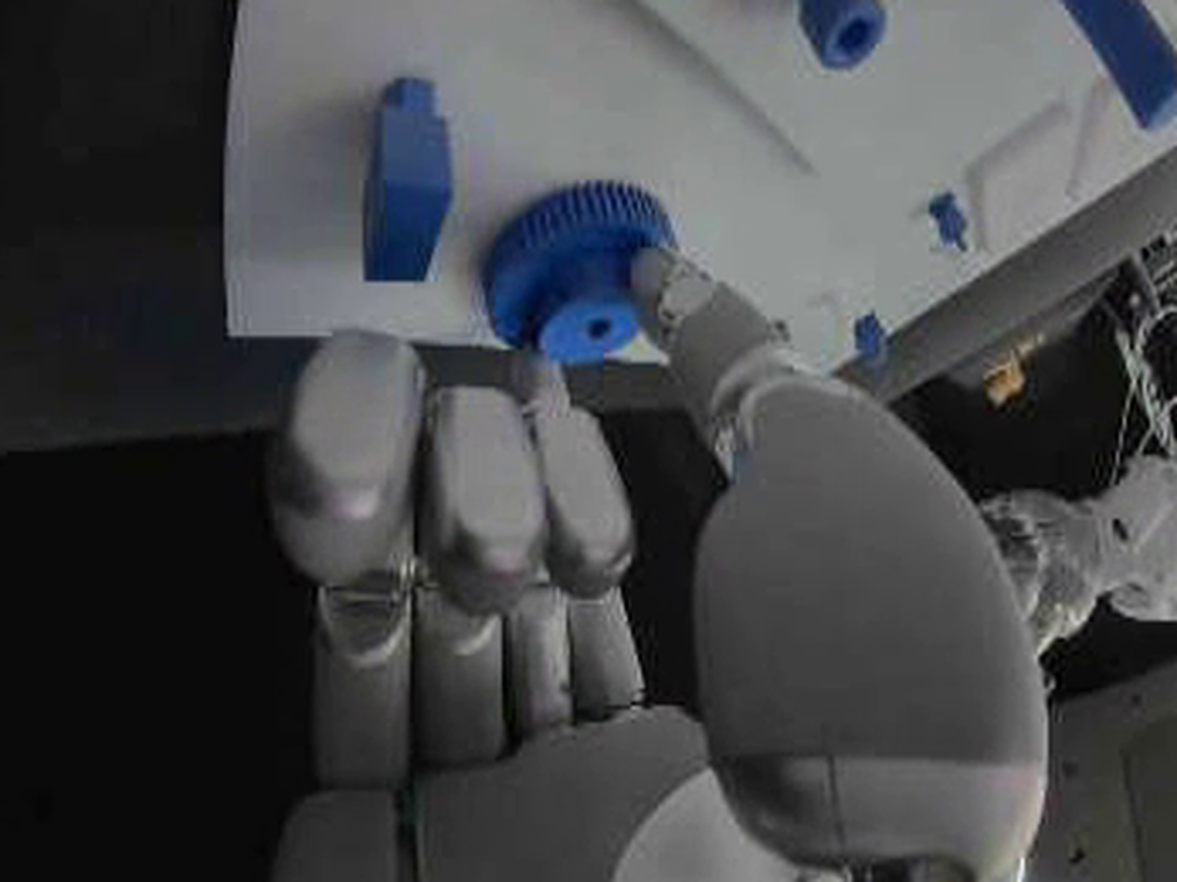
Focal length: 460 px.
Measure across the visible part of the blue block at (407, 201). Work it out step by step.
Physical size ≈ 3.1 cm
Edges: (407, 79), (407, 279)
Size in pixels = 279 - 79 = 200 px
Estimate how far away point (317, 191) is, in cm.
8.0
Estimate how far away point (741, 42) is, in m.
0.073
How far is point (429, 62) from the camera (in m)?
0.068
